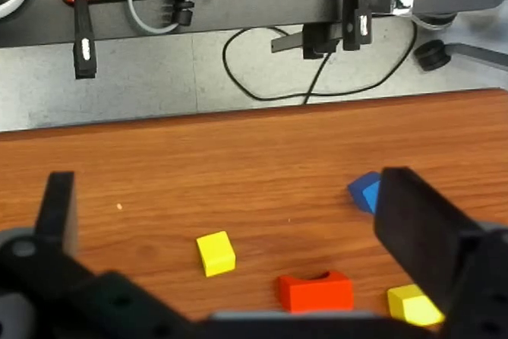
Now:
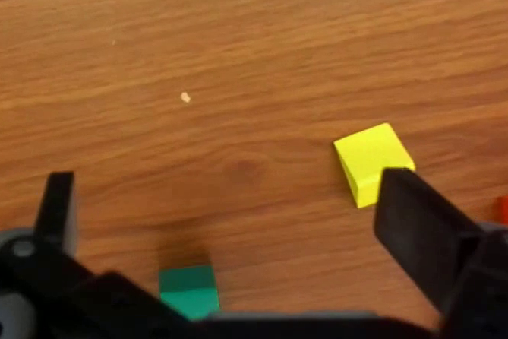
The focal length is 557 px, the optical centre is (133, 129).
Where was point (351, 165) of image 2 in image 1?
[204, 252]
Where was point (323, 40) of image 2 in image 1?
[196, 183]
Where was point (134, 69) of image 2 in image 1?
[92, 188]
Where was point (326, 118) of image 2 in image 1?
[193, 225]
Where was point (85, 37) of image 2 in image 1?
[67, 167]
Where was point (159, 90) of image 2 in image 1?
[105, 201]
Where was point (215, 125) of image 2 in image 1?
[134, 223]
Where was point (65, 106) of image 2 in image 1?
hidden
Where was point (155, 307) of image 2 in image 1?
on the gripper
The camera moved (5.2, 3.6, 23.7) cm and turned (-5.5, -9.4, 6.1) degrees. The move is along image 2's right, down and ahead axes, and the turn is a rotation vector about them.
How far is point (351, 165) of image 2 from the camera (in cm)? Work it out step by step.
Match in image 1: (204, 252)
Lens distortion: small
Corrected for the turn = (204, 252) rotated by (5.5, 9.4, -6.1) degrees = (308, 187)
Disparity in x = 308 - 351 = -43 px
Pixels from centre = 308 - 133 = 175 px
Depth = (focal length * move right - pixels from centre * move ahead) / disparity = (557 * 5.2 - 175 * 23.7) / (-43) = (2896.4 - 4147.5) / (-43) = -1251.1 / (-43) = 29.1 cm
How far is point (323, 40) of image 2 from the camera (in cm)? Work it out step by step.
Match in image 1: (196, 183)
Lens distortion: small
Corrected for the turn = (196, 183) rotated by (5.5, 9.4, -6.1) degrees = (293, 118)
Disparity in y = 118 - 40 = 78 px
Pixels from centre = 118 - 129 = -11 px
Depth = (focal length * move down - pixels from centre * move ahead) / disparity = (557 * 3.6 - (-11) * 23.7) / 78 = (2005.2 - (-260.7)) / 78 = 2265.9 / 78 = 29.1 cm
